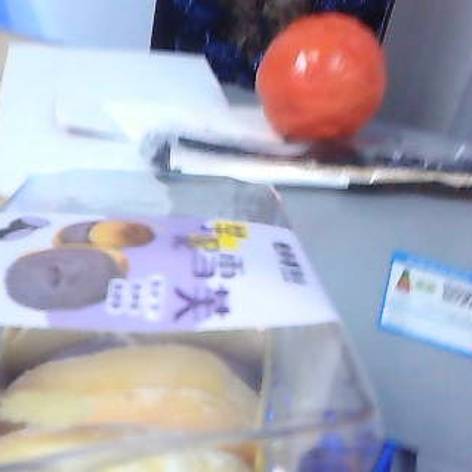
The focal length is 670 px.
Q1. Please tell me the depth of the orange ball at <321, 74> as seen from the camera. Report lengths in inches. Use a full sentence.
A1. The distance between the lens and the orange ball at <321, 74> is 15.2 in.

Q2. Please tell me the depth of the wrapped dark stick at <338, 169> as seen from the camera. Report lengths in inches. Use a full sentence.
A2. The distance between the lens and the wrapped dark stick at <338, 169> is 15.1 in.

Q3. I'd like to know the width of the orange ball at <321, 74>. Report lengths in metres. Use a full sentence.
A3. The orange ball at <321, 74> has a width of 0.076 m.

